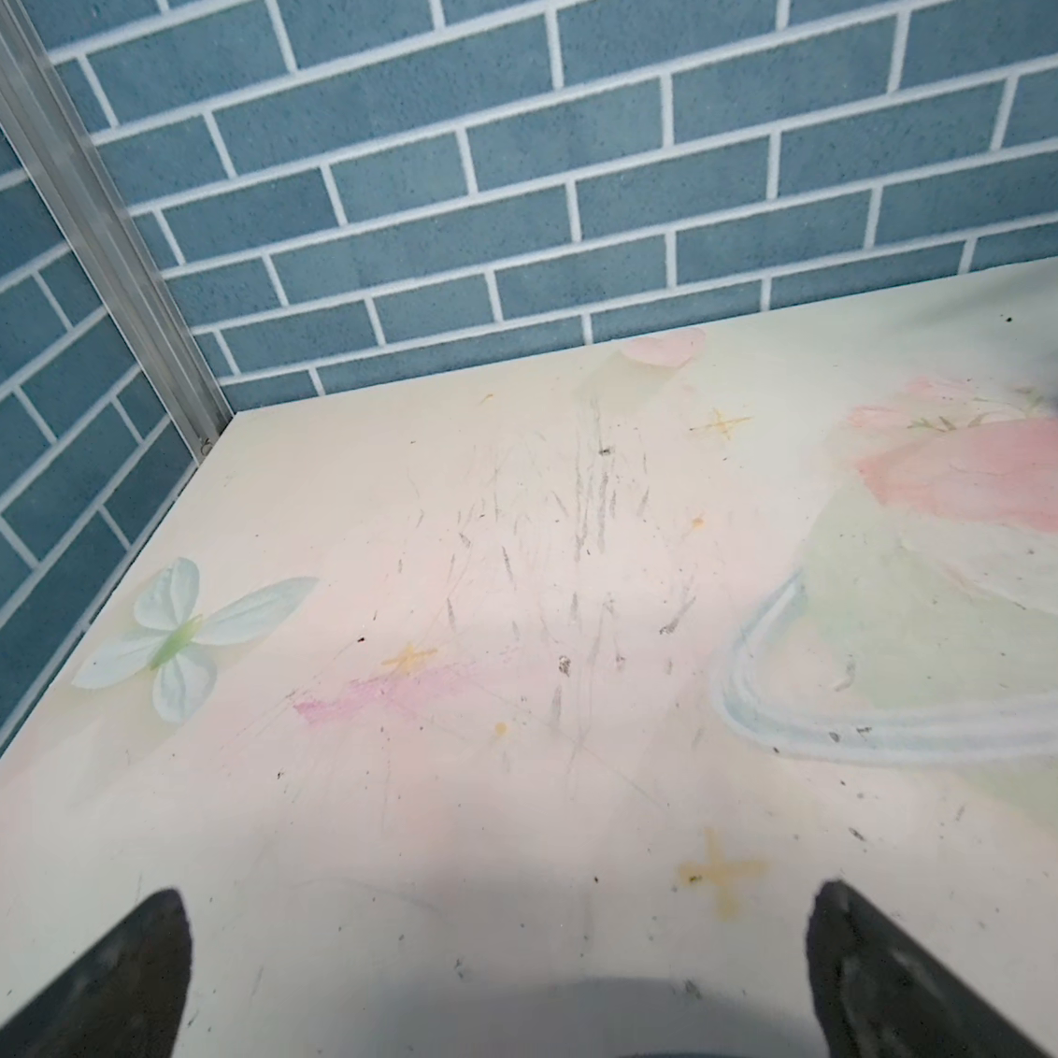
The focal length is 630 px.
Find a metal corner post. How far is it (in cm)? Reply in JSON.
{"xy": [4, 27], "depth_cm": 35.8}
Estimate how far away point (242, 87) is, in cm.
38.5
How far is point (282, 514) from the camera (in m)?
0.356
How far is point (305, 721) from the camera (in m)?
0.245
